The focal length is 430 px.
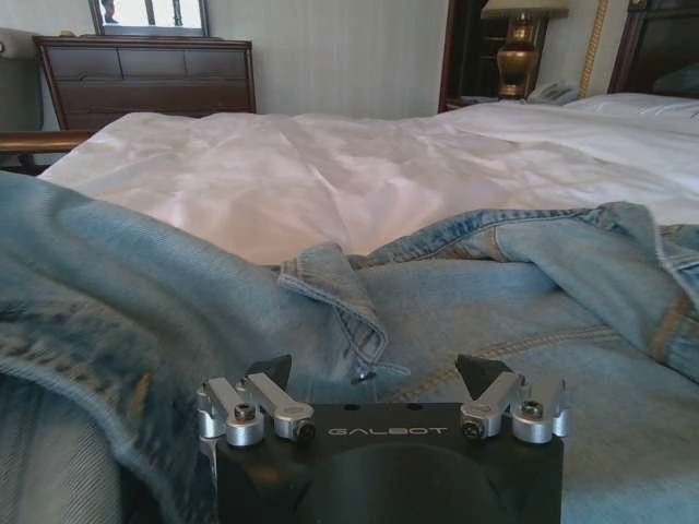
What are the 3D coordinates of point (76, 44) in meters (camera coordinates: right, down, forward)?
(-1.524, -1.245, 2.385)

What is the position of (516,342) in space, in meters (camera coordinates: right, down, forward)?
(0.125, 0.056, 0.324)

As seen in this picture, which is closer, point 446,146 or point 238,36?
point 446,146

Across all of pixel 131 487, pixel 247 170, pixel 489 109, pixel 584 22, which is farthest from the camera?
pixel 584 22

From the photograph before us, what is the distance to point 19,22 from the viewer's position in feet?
8.59

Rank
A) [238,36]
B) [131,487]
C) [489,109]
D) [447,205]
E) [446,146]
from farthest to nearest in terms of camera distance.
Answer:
1. [238,36]
2. [489,109]
3. [446,146]
4. [447,205]
5. [131,487]

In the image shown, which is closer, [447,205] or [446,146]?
[447,205]

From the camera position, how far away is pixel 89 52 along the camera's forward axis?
2417mm

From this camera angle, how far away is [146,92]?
8.467 ft

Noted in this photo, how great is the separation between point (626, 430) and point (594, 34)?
2467 millimetres

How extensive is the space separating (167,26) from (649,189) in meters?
3.10

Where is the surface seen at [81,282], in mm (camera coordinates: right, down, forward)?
(-135, 7, 215)

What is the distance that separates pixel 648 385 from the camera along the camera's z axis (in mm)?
287

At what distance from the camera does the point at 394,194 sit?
65.4 centimetres

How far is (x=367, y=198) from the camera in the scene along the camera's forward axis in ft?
2.09

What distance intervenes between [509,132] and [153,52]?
2.26m

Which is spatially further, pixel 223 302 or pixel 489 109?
pixel 489 109

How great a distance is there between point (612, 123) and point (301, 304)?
109.6 cm

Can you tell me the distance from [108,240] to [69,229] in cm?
1.9

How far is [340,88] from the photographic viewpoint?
3.36 meters

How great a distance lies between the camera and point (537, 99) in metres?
2.13

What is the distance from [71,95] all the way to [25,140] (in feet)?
4.86

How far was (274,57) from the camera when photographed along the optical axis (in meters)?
3.13
